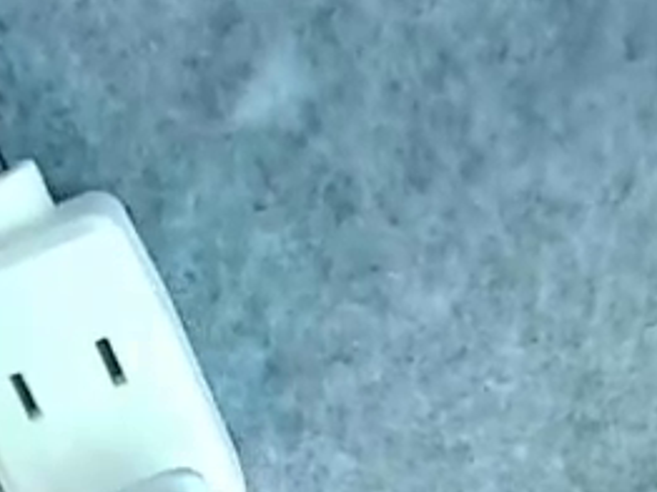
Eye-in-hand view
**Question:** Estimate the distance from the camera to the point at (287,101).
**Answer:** 15.5 cm.

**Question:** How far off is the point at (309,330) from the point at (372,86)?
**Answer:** 3.5 cm.

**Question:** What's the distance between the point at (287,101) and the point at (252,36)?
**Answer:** 1.0 cm.

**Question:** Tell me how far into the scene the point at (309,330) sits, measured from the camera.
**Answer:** 16.4 cm.

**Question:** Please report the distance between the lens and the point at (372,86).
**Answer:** 15.6 cm.

